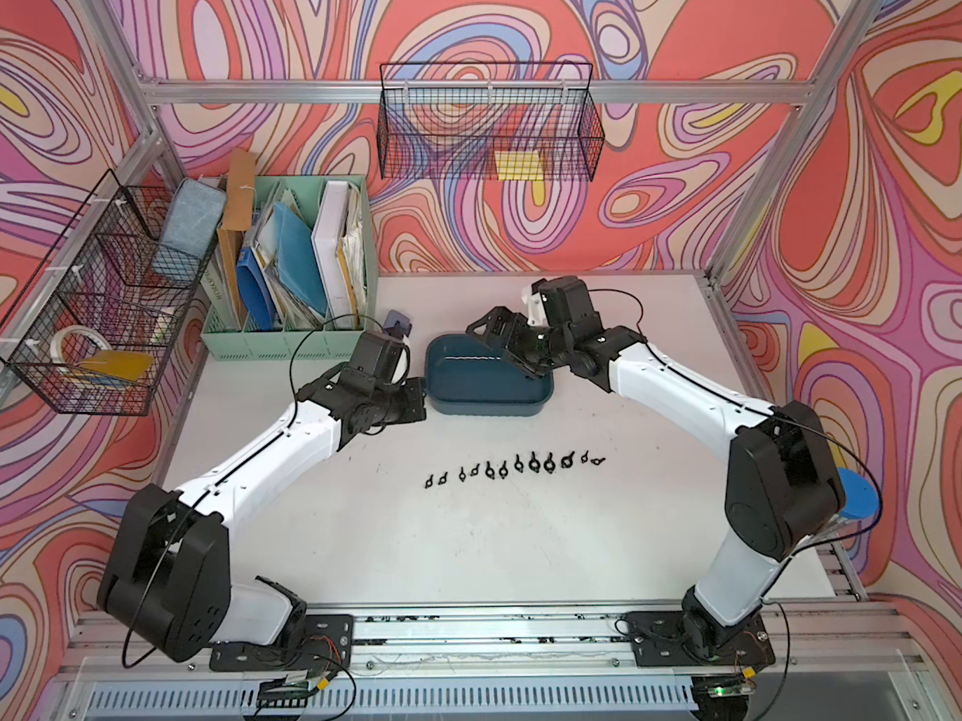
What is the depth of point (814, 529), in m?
0.49
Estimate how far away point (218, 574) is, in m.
0.43
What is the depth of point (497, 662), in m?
0.74
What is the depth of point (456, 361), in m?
1.08
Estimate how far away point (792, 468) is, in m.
0.52
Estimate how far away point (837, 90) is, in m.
0.89
